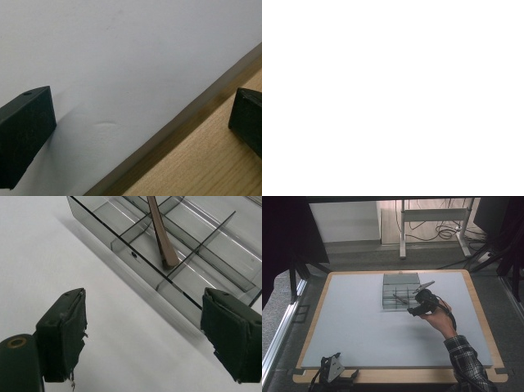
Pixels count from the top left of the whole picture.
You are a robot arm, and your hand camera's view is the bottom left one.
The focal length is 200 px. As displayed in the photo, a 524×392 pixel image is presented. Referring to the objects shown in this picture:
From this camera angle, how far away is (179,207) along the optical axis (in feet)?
0.758

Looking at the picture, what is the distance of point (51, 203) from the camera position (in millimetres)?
228

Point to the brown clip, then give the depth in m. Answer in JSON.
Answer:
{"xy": [160, 232], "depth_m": 0.193}

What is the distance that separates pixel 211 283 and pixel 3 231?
226 millimetres

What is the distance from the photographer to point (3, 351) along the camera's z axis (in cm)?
6.2

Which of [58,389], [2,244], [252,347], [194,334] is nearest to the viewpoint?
[252,347]

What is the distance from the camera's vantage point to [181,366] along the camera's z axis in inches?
6.69

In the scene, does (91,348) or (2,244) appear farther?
(2,244)

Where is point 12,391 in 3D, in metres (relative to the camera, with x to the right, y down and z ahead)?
(-0.029, 0.024, 0.049)

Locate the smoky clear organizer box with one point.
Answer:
(227, 236)

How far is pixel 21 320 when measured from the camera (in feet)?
0.583

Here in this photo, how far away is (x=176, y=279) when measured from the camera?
0.197 meters

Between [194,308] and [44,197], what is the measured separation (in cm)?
21.2

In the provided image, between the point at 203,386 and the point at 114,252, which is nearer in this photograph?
the point at 203,386

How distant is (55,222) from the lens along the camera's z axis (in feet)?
0.716

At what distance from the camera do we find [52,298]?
18.6 centimetres

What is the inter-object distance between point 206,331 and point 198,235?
0.154 meters

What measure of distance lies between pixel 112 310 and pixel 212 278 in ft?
0.334

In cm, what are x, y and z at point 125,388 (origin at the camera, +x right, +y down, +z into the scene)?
(-0.4, 7.7, 16.2)
